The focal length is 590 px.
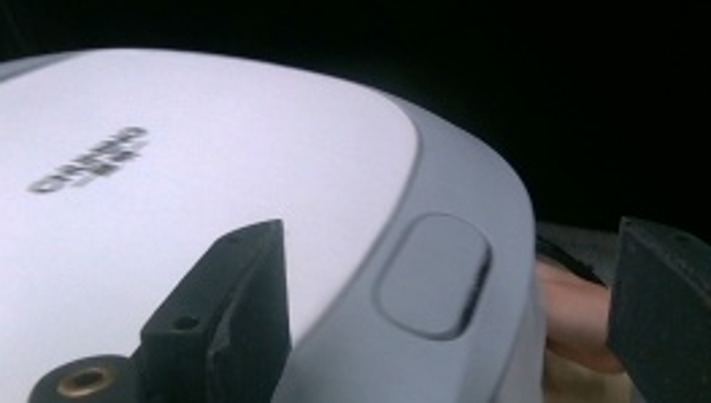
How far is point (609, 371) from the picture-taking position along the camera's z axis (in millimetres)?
327

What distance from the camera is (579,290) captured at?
324 mm

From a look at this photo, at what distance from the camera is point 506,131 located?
110.1 centimetres

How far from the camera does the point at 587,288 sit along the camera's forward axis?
326 mm

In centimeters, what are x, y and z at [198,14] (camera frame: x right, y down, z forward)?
(-33.0, -39.5, 128.5)

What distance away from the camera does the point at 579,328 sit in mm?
317

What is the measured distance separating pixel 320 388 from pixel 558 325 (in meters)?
0.239

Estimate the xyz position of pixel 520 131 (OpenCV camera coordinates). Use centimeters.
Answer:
(31.1, -13.2, 109.0)

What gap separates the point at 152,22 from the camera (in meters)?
1.355

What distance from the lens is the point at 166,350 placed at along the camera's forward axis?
0.223ft

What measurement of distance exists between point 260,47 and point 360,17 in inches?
9.71

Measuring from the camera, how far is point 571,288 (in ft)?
1.069

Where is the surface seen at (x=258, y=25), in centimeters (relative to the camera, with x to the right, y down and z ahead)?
(-19.6, -35.8, 123.0)

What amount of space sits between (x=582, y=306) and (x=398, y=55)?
0.874 metres

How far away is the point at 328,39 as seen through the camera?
1173mm
